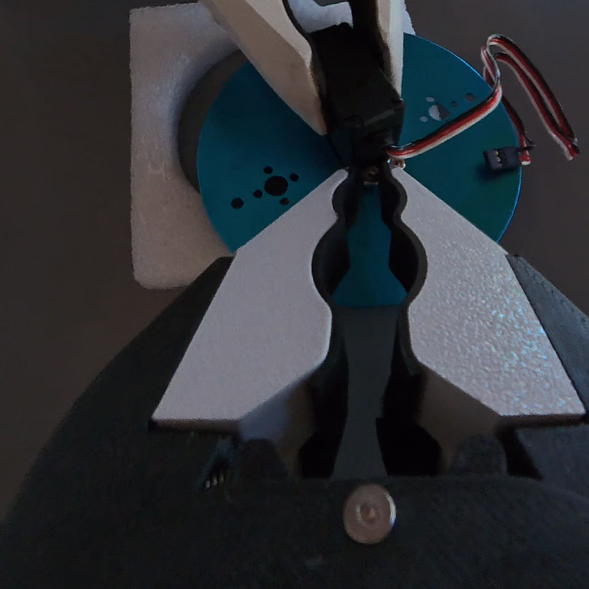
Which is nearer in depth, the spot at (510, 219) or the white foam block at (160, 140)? The spot at (510, 219)
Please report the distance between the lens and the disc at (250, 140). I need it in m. 0.160 m
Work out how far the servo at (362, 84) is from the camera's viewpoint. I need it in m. 0.125 m
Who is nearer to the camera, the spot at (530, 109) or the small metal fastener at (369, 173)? The small metal fastener at (369, 173)
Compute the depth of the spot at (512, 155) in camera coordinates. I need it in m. 0.140 m
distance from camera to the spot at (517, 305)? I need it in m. 0.078 m
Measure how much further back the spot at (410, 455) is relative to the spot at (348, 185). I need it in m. 0.029 m
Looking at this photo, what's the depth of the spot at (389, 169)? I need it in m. 0.123 m
